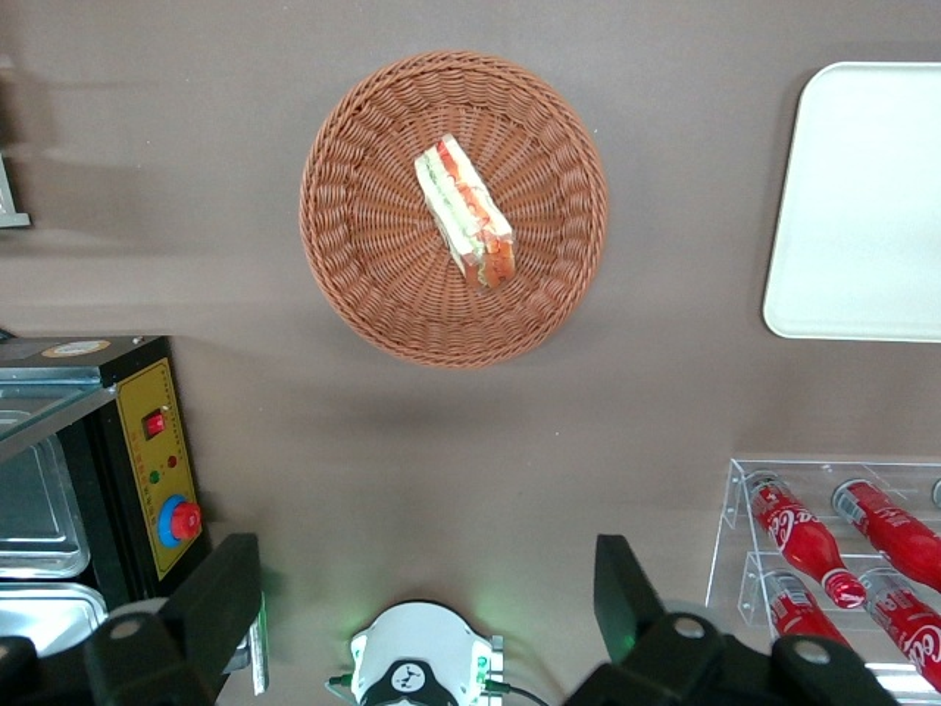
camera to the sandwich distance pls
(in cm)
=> 49 centimeters from the camera.
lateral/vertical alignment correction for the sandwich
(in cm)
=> 1 centimeter right and 12 centimeters up.
